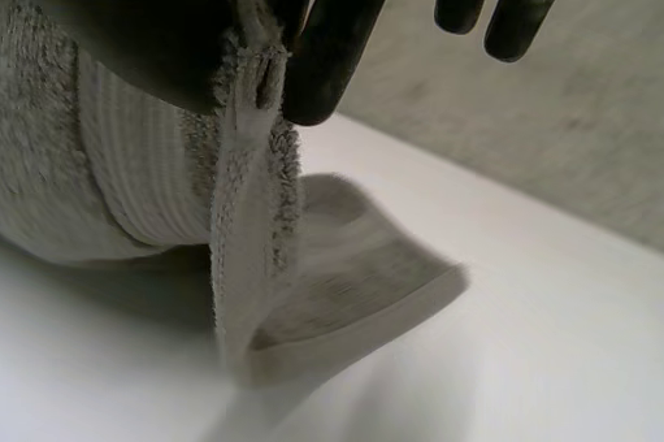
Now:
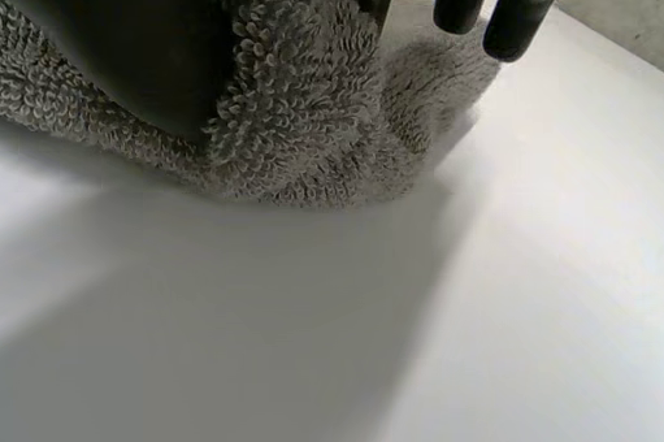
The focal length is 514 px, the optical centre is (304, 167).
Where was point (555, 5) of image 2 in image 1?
[454, 163]
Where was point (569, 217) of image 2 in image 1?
[481, 409]
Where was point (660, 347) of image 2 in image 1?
out of view
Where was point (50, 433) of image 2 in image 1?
out of view
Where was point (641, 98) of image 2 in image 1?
[542, 246]
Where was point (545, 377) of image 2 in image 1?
out of view
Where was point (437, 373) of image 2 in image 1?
out of view
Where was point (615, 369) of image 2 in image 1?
out of view
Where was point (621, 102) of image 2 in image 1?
[523, 256]
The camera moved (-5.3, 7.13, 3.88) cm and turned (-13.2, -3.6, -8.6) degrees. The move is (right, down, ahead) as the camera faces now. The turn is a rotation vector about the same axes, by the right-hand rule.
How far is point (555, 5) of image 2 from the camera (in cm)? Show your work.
Same point in image 1: (454, 163)
Lens distortion: small
Corrected for the turn = (454, 163) rotated by (13.2, 3.6, 8.6) degrees = (502, 68)
Disparity in y = 68 - 5 = 63 px
Pixels from centre = 68 - 167 = -99 px
Depth = (focal length · move down - pixels from centre · move ahead) / disparity = (514 · 7.13 - (-99) · 3.88) / 63 = (3664.82 - (-384.12)) / 63 = 4048.94 / 63 = 64.3 cm
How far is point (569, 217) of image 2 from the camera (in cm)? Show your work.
Same point in image 1: (481, 409)
Lens distortion: small
Corrected for the turn = (481, 409) rotated by (13.2, 3.6, 8.6) degrees = (474, 304)
Disparity in x = 474 - 569 = -95 px
Pixels from centre = 474 - 304 = 170 px
Depth = (focal length · move right - pixels from centre · move ahead) / disparity = (514 · (-5.3) - 170 · 3.88) / (-95) = (-2724.2 - 659.6) / (-95) = -3383.8 / (-95) = 35.6 cm
